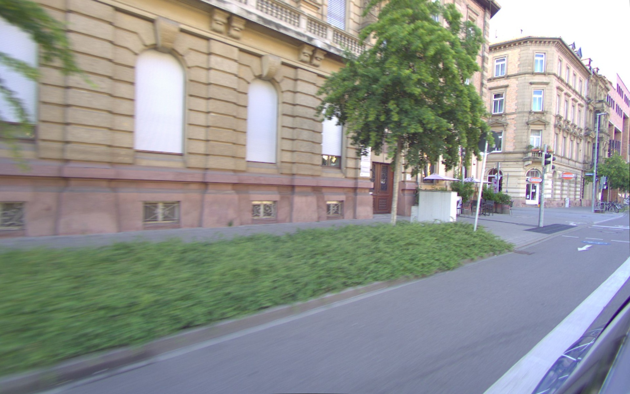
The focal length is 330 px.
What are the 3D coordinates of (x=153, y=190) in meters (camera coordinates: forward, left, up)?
(8.98, 4.35, 0.07)

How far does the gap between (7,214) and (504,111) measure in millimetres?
37501

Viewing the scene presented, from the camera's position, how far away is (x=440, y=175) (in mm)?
17118

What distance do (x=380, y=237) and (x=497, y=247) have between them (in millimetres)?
3594

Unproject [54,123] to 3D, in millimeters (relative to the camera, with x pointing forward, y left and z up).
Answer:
(7657, 6027, 1582)

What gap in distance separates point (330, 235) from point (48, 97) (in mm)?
7170

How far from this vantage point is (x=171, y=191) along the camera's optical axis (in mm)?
9261

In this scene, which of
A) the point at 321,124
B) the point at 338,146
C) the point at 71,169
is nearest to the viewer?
the point at 71,169

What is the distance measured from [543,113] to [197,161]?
1357 inches

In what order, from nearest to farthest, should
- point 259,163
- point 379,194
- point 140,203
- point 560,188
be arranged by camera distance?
point 140,203 → point 259,163 → point 379,194 → point 560,188

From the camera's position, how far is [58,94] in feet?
25.0

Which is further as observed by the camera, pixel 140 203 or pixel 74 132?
pixel 140 203

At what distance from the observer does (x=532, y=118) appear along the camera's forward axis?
1236 inches

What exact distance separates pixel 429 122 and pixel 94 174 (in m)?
8.12

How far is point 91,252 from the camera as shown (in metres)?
4.71

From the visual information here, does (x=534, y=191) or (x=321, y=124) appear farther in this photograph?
(x=534, y=191)

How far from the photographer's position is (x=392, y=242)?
264 inches

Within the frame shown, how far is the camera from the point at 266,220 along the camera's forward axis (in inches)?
444

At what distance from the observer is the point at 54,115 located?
24.9 feet

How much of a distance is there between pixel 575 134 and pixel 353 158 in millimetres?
36467

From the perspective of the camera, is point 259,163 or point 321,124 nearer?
point 259,163

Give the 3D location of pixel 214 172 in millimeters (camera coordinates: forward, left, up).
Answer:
(9852, 2912, 603)

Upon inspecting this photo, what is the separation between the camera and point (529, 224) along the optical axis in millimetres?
14650
